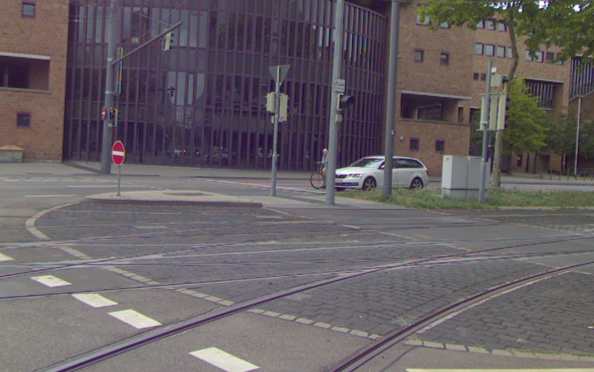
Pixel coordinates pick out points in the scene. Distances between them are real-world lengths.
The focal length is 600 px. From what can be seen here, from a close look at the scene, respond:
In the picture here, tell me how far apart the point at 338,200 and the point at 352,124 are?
2707 centimetres

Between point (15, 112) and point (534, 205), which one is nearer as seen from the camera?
point (534, 205)

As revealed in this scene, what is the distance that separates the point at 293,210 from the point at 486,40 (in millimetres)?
75907

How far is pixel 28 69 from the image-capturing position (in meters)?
37.3

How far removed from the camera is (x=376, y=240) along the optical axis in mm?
10983

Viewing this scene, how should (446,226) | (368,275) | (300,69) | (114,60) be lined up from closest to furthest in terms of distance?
(368,275), (446,226), (114,60), (300,69)

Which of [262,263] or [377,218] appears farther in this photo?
[377,218]

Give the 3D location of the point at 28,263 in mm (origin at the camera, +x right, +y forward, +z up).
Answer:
(-3300, 7091, -925)

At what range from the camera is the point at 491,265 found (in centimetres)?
923

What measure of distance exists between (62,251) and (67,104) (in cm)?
3226

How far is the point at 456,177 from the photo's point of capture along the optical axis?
2168cm

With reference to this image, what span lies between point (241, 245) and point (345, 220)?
497 centimetres

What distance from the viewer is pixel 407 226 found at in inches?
533

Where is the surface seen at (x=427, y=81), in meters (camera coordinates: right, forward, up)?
(10.01, 49.15, 7.91)

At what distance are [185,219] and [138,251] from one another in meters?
3.89

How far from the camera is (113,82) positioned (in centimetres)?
2996

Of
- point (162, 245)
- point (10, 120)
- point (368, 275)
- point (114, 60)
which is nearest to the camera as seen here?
point (368, 275)

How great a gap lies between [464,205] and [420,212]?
305cm

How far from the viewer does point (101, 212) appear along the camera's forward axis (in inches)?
489

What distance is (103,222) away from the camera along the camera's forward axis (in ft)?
35.8

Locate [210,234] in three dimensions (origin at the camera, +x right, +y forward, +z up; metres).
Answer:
(-1.50, 10.38, -0.80)

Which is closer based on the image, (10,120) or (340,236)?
(340,236)

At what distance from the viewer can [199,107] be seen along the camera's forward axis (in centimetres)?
3761
